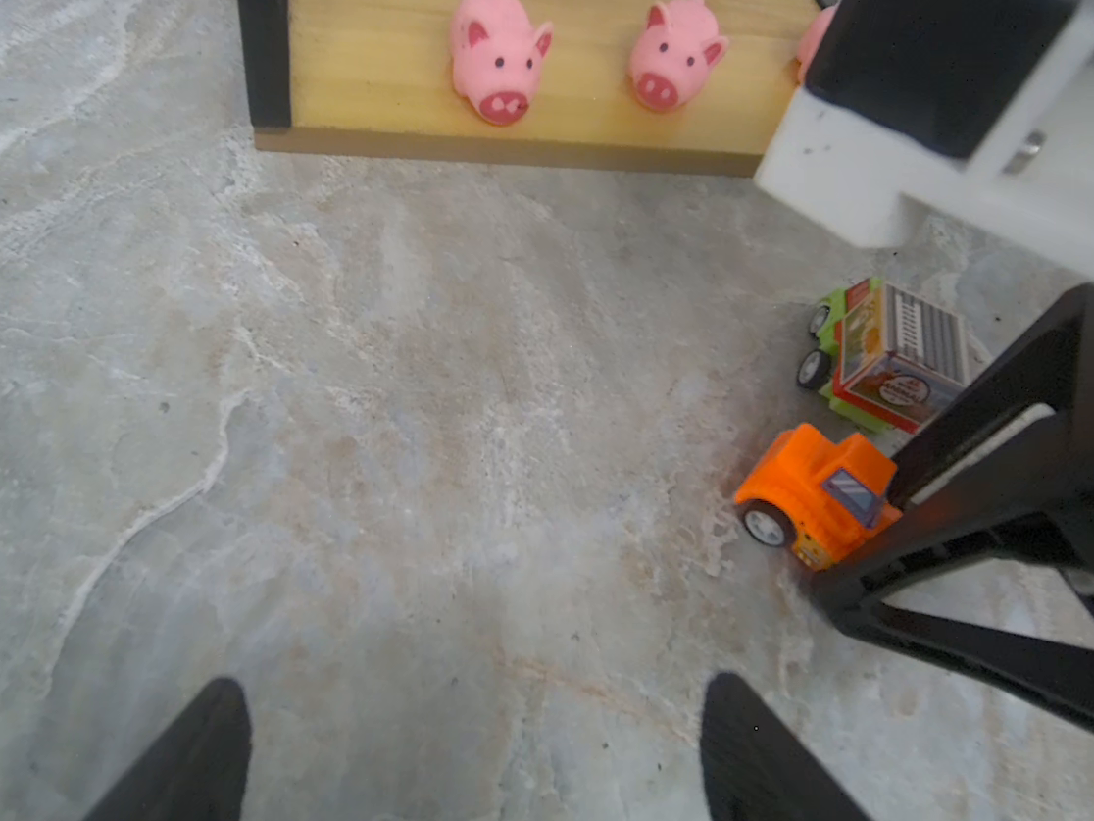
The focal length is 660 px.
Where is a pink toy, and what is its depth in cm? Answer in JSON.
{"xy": [501, 53], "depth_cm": 22.2}
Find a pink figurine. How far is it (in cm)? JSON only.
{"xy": [677, 53], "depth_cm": 24.9}
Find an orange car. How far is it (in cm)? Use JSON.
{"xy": [815, 506], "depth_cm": 17.3}
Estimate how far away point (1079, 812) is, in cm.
16.8
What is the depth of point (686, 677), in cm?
16.4
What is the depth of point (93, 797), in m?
0.13
